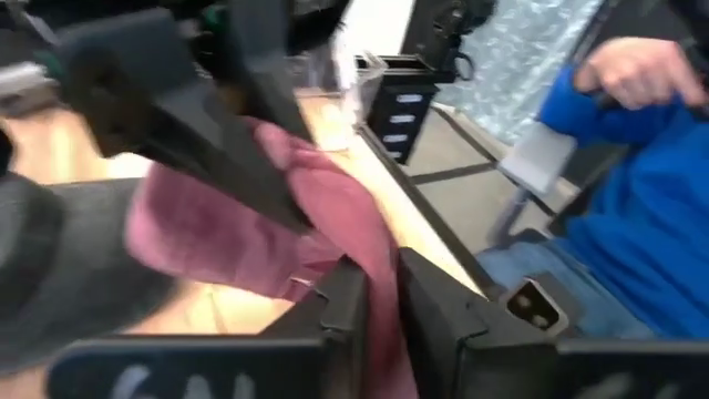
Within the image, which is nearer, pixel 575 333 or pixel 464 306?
pixel 464 306

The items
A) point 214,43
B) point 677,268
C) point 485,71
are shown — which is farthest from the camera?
point 485,71

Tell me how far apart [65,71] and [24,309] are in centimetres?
20.4

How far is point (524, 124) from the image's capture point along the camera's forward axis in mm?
2089

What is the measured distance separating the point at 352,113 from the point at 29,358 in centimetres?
40.1

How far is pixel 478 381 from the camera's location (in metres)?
0.054

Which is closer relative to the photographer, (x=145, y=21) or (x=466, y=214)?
(x=145, y=21)

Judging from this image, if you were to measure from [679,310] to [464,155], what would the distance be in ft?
5.429

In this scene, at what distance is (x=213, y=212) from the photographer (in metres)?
0.137

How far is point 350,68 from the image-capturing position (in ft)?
1.565

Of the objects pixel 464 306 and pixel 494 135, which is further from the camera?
pixel 494 135

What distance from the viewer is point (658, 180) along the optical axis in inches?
22.88

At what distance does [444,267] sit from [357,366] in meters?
0.293

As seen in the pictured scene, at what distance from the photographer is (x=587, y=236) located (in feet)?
2.057

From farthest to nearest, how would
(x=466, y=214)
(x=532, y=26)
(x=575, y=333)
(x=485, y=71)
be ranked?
1. (x=485, y=71)
2. (x=532, y=26)
3. (x=466, y=214)
4. (x=575, y=333)

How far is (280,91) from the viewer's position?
0.399 feet

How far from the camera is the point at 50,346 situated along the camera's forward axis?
0.716 feet

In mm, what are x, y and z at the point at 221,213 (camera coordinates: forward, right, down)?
(137, -52, 4)

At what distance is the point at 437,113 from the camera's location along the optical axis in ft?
7.857

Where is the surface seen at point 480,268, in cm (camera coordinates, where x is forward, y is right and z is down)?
(35.7, 12.3, 6.6)

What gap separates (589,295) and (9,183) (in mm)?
701

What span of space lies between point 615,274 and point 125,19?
0.680 meters

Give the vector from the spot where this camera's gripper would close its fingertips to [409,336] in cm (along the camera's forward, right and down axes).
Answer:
(-2.0, 0.3, 1.4)

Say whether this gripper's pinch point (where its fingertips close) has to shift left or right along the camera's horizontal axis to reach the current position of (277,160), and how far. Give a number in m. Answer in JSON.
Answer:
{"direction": "left", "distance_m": 0.036}

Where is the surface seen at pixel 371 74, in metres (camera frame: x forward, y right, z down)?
(0.441, 0.018, -0.157)

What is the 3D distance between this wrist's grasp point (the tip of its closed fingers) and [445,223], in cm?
29.8

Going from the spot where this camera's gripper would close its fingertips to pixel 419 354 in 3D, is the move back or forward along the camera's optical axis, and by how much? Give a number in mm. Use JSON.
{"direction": "back", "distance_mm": 28}
